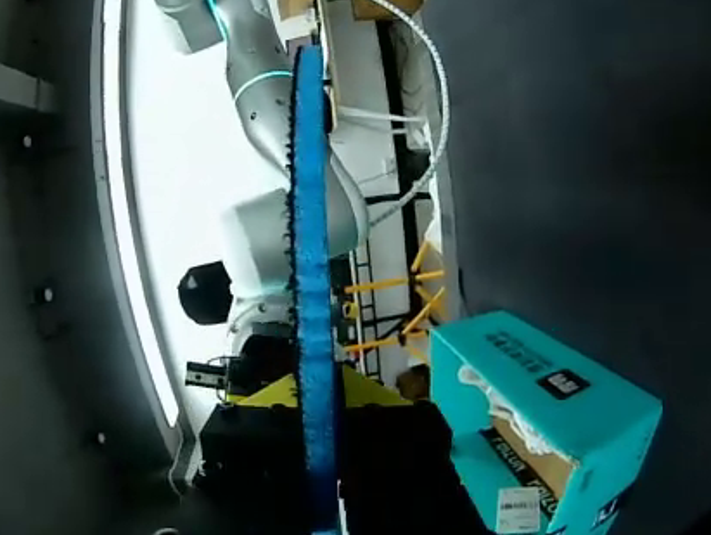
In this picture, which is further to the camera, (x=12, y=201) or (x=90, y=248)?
(x=90, y=248)

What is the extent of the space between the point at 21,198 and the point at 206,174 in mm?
1666

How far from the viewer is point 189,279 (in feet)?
6.80

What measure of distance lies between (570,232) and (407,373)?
10.776ft

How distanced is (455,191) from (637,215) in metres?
0.49

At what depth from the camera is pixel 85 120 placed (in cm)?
222.3

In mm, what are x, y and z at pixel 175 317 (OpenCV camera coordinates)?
(-1672, 506, 3123)

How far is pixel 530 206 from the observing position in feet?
1.75

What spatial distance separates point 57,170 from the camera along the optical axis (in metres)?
2.23

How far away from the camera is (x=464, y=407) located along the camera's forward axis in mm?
696

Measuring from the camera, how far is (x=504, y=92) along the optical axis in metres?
0.52

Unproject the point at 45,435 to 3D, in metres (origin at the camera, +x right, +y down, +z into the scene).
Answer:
(-2.341, 1.418, 1.851)

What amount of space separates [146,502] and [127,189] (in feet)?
10.32

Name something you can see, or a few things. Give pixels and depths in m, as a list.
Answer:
- insole (310,203): 0.070 m

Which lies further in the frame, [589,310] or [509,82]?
[509,82]

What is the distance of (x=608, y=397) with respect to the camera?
13.27 inches

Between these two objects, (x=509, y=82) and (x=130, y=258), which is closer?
(x=509, y=82)

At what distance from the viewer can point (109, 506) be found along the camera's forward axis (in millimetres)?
2355
